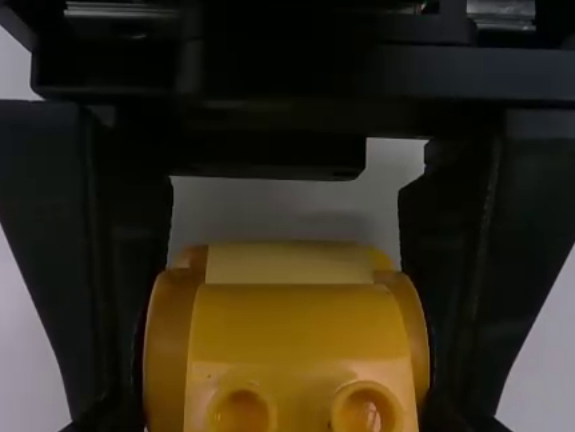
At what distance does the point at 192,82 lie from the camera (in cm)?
7.8

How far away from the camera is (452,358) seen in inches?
3.51

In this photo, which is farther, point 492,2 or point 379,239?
point 379,239

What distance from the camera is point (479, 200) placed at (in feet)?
0.28

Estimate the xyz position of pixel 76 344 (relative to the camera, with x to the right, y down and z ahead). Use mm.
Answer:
(-34, 21, 84)

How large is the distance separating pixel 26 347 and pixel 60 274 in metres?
0.07

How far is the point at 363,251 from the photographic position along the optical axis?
0.10m

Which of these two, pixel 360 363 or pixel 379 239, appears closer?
pixel 360 363

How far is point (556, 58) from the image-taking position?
0.08m

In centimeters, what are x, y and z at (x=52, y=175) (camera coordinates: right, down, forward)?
(-3.6, -0.6, 8.0)

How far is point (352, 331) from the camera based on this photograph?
80 millimetres

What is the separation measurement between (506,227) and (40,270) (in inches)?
2.95

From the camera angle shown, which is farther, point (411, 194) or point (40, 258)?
point (411, 194)

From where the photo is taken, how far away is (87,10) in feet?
0.27

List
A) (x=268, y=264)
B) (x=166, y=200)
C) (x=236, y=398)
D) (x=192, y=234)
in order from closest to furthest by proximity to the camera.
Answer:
(x=236, y=398)
(x=268, y=264)
(x=166, y=200)
(x=192, y=234)

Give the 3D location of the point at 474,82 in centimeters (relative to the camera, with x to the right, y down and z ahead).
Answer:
(2.8, -2.0, 7.9)

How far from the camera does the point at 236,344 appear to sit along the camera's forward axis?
0.08 m

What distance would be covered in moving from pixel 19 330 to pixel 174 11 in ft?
0.33

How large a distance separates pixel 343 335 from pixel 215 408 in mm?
22

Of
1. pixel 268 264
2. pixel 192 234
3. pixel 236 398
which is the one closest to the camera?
pixel 236 398

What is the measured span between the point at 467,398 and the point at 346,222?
8.3 cm

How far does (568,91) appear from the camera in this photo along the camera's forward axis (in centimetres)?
8.0

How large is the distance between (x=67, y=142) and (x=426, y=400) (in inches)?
2.85
